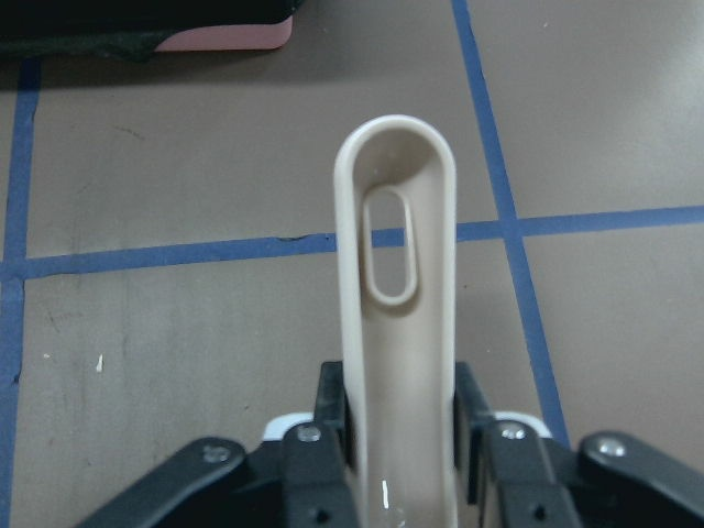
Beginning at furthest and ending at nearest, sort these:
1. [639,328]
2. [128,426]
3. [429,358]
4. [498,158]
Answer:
[498,158], [639,328], [128,426], [429,358]

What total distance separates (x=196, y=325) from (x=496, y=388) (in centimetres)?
14.1

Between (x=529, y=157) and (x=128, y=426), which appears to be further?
(x=529, y=157)

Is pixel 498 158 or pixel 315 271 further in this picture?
pixel 498 158

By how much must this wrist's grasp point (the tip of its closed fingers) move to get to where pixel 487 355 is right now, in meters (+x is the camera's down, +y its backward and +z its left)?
(0.005, -0.082, -0.048)

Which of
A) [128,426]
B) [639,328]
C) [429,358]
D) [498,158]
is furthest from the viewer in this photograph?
[498,158]

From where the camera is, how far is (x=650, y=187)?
277mm

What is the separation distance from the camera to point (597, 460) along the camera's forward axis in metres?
0.101

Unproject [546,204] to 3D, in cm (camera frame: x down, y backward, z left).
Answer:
(-3.1, -26.9, -9.7)

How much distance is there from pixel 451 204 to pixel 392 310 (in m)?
0.036

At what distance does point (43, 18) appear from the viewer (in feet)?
0.798

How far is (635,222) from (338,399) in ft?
0.695

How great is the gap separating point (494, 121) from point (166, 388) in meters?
0.215

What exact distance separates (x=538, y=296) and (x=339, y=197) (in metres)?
0.157

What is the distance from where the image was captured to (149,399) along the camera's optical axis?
22.4 cm

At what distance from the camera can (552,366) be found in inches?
9.52

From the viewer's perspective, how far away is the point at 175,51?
282 mm

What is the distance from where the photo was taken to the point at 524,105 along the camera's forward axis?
0.288 meters

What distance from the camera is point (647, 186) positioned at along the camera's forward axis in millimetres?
277

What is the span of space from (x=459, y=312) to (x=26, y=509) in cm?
20.1

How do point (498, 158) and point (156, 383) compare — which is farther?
point (498, 158)

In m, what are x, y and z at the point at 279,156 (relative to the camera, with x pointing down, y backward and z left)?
(-0.055, -0.266, 0.042)

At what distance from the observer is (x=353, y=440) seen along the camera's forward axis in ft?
0.446

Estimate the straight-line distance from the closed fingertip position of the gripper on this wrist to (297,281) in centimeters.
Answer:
10.1

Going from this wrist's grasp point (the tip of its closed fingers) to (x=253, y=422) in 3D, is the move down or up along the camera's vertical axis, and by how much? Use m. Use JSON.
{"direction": "down", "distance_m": 0.031}

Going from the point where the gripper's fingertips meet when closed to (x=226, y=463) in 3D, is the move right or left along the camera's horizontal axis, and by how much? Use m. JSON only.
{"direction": "left", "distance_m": 0.038}

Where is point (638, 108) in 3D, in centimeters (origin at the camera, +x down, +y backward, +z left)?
(-8.8, -29.3, -15.9)
